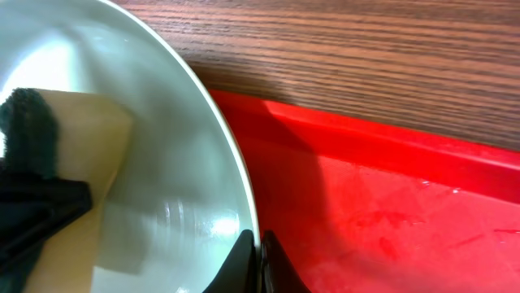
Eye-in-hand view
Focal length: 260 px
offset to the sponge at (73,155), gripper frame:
Left by 7 centimeters; up by 2 centimeters; forward by 2 centimeters
